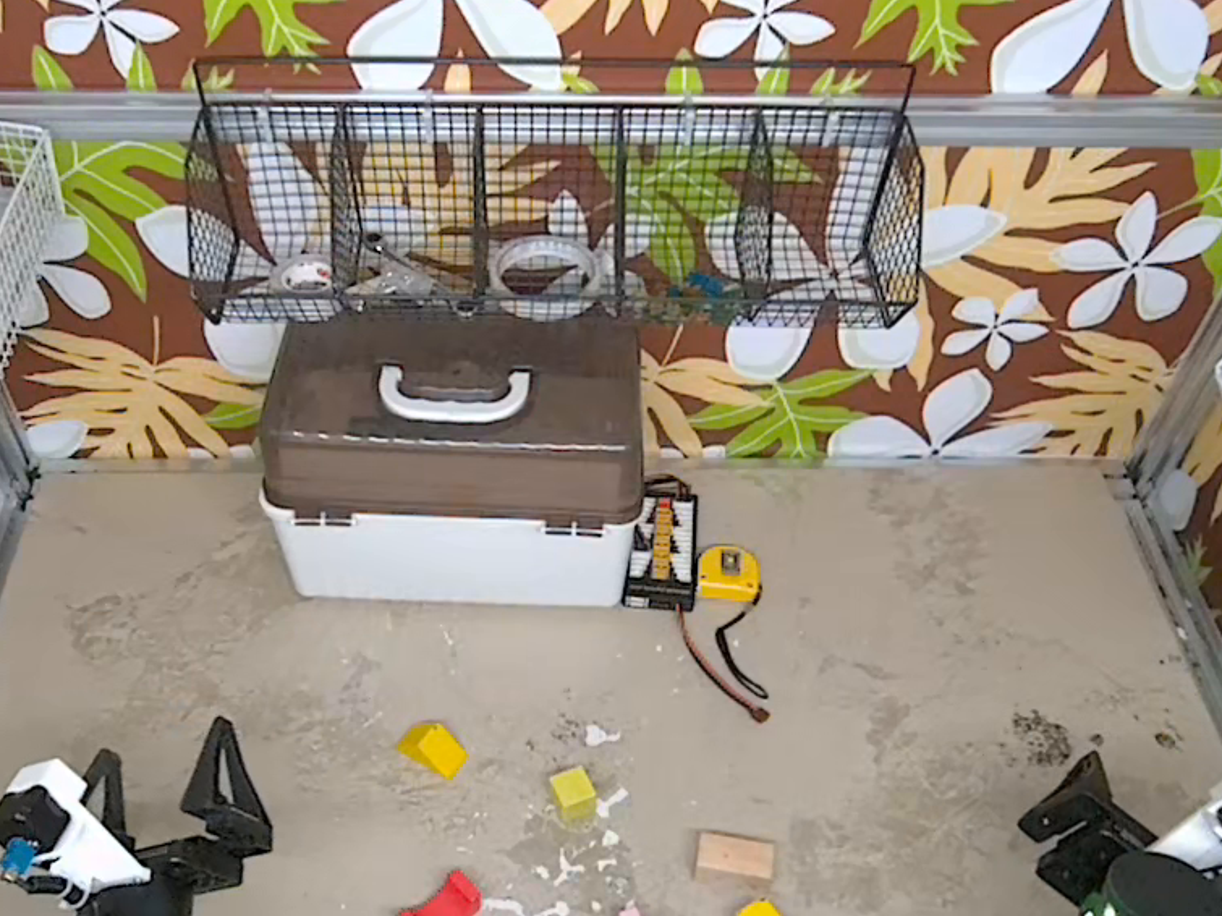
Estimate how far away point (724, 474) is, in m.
1.24
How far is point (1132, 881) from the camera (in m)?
0.65
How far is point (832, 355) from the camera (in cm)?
116.3
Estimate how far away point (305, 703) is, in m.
1.05
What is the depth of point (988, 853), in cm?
96.2
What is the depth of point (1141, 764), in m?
1.03
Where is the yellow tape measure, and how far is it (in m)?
(734, 575), 1.110 m
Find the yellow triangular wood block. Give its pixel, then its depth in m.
(429, 742), 1.004 m
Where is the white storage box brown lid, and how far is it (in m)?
(411, 455), 0.955 m
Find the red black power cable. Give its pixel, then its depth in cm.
(746, 685), 105.6 cm
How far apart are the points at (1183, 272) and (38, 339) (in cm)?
108.1
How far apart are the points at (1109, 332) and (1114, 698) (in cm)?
35.9
